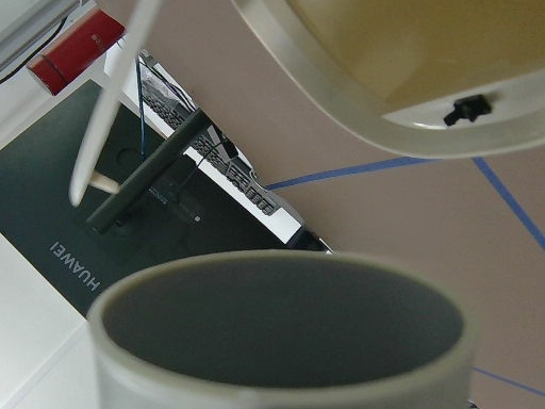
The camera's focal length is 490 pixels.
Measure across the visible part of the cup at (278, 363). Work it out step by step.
Real size ~ 7.7 cm
Edge pixels: (96, 363), (471, 363)
Apparent size = 471 - 96 = 375 px
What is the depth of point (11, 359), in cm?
242.0
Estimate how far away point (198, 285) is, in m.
0.144
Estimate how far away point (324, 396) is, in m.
0.077
